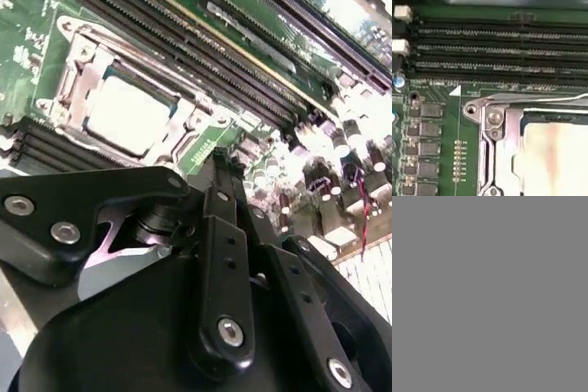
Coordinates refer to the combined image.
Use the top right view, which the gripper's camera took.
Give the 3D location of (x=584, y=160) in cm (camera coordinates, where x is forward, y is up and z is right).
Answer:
(21.4, -3.1, 4.8)

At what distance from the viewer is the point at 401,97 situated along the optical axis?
0.725 feet

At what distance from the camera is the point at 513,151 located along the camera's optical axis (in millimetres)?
213

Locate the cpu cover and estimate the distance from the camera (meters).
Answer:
(495, 155), 0.215 meters

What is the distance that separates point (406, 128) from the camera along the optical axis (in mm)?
217

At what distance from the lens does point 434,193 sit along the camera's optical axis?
0.208 meters

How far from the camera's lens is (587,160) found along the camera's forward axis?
8.43 inches

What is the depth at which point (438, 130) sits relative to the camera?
0.216 meters

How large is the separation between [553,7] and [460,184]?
11.6cm

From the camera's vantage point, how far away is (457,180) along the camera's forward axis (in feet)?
0.702

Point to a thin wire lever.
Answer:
(561, 99)

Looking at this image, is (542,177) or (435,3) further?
(435,3)

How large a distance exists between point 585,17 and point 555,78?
0.140 feet

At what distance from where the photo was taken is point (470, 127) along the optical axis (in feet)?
0.724

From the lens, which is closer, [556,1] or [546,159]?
[546,159]

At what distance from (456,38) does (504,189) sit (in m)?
0.087

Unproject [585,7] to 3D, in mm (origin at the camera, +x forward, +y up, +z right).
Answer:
(238, 53, 56)

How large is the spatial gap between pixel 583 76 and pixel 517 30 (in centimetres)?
4.5
